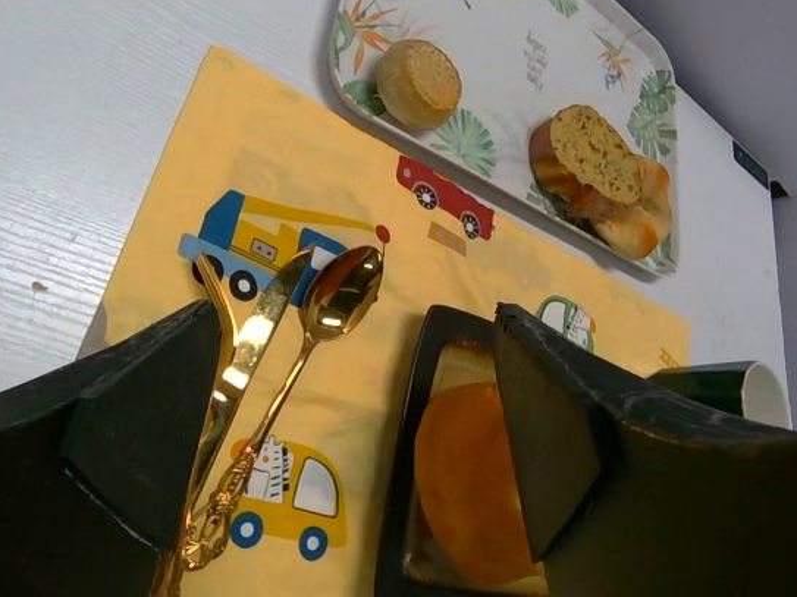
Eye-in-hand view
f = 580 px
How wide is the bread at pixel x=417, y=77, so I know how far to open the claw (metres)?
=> About 0.064 m, judging by the image.
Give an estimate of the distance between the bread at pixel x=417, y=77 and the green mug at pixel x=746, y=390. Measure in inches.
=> roughly 13.8 in
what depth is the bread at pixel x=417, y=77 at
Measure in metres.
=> 0.405 m, roughly.
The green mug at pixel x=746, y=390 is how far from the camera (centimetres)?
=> 44.7 cm or so.
